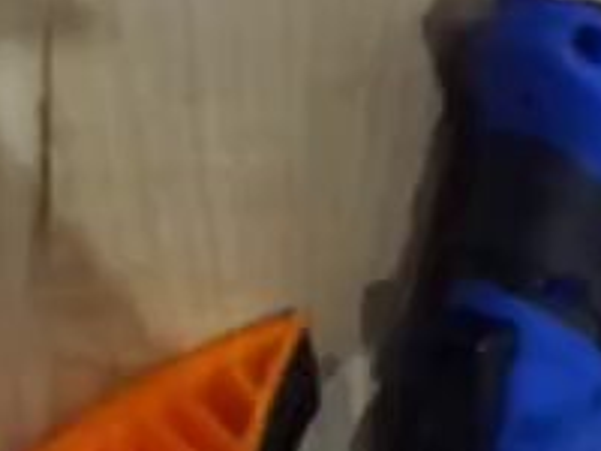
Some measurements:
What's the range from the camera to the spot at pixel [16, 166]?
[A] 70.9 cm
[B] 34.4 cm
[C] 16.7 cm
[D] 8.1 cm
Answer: C
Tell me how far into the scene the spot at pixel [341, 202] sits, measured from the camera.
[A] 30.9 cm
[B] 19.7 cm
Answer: B
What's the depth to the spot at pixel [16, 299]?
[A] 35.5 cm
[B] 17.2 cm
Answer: B
